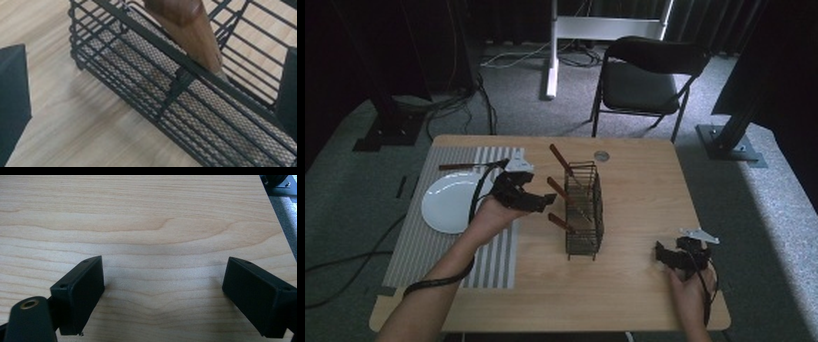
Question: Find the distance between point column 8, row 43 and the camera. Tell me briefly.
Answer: Roughly 30.2 centimetres.

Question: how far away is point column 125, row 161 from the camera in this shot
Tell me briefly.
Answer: About 26.4 centimetres.

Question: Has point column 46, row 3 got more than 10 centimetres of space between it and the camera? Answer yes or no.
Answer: yes

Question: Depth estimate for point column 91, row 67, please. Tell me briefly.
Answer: Around 30.3 centimetres.

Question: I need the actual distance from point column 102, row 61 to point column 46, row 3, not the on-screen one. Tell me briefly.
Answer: They're about 9.7 centimetres apart.

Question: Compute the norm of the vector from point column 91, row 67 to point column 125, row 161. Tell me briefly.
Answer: Approximately 9.3 centimetres.

